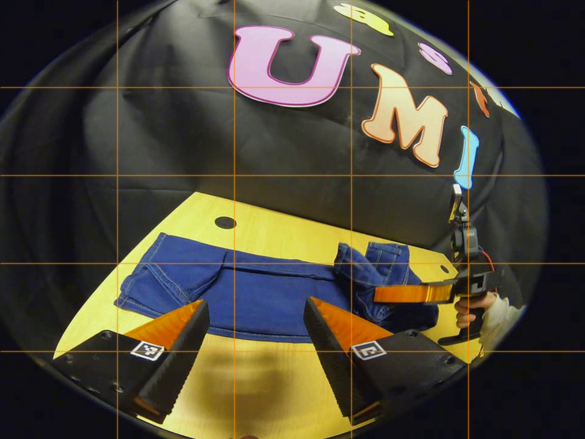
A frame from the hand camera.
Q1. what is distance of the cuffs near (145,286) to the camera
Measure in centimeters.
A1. 23.5

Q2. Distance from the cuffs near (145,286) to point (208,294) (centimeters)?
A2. 11.0

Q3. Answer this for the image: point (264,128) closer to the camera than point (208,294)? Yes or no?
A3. no

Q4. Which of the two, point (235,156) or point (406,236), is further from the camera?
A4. point (406,236)

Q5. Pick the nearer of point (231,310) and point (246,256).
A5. point (231,310)

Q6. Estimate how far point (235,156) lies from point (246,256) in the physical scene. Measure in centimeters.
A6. 30.1

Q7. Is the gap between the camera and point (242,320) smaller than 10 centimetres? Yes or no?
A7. no

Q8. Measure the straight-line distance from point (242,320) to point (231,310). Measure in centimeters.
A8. 2.6

